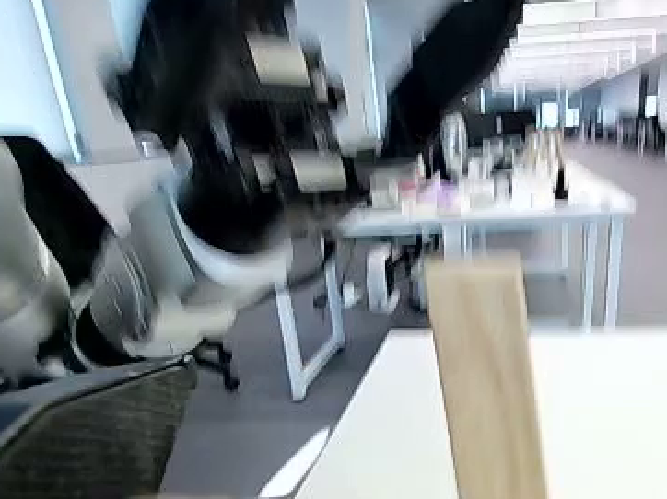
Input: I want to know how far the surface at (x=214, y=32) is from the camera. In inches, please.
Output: Close to 8.5 in.
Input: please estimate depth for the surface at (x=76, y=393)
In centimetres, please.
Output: The depth is 7.4 cm.
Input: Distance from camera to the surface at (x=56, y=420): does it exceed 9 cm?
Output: no
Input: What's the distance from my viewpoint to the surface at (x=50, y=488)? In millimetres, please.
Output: 67 mm, roughly.
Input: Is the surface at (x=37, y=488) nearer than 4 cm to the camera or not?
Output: no
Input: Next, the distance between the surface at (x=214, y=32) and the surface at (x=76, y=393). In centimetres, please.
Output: ~16.8 cm
